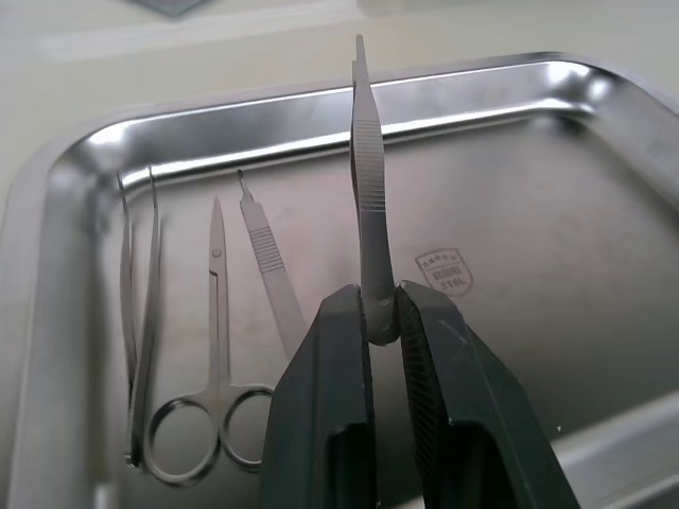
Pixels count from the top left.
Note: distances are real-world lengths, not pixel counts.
The distance of pixel (61,172) from pixel (604,123) is about 27.4 cm.
The distance of pixel (210,119) from pixel (508,407) is about 17.2 cm.
The distance of pixel (225,390) from pixel (357,331) is about 8.1 cm.
As for pixel (604,123) and pixel (61,172), the farther away is pixel (604,123).
Depth-wise, pixel (27,208) exceeds pixel (508,407) by 9.3 cm.
Comparing pixel (210,119) with pixel (225,390), the nearer to the camera is pixel (225,390).
Seen from the camera, pixel (357,331) lies at a depth of 7.5 cm.
